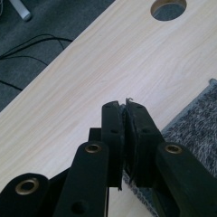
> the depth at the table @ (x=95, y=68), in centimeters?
28.8
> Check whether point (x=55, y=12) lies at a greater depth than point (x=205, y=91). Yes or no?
Yes.
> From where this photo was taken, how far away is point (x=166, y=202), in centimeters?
6.6
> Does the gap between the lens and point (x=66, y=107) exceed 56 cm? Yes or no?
No.
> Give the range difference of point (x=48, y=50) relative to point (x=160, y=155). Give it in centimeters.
118.3
